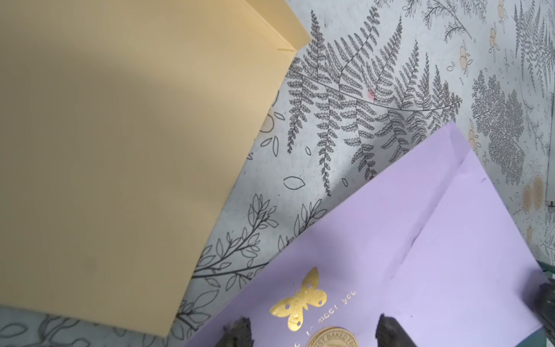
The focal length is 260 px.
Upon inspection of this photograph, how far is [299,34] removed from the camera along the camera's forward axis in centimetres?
11.0

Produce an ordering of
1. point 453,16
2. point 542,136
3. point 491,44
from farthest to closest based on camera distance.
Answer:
point 542,136 → point 491,44 → point 453,16

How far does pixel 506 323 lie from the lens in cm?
12.2

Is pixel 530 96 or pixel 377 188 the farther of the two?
pixel 530 96

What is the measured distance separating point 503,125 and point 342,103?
0.682 feet

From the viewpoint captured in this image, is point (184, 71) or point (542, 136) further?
point (542, 136)

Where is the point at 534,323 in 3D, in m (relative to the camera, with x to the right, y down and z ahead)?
(0.140, 0.077, 0.120)

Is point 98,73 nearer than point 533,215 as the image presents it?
Yes

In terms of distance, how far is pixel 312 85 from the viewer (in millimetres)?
116

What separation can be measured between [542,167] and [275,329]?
1.235 feet

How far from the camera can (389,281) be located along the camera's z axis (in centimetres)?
12.1

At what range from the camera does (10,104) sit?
0.072m

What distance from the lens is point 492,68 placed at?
0.686ft

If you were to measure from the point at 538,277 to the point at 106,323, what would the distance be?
0.191 m

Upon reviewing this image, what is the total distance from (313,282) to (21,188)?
97 millimetres

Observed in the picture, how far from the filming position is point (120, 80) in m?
0.082

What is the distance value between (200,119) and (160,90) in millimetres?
14

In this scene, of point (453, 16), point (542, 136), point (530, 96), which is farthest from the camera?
point (542, 136)

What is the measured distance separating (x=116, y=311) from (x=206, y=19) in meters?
0.091

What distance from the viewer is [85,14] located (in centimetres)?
7.9

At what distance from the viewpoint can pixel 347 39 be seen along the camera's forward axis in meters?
0.126

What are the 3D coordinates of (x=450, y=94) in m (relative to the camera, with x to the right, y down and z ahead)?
(0.125, -0.053, 0.173)

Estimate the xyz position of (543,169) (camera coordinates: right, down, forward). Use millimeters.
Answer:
(330, -5, 280)
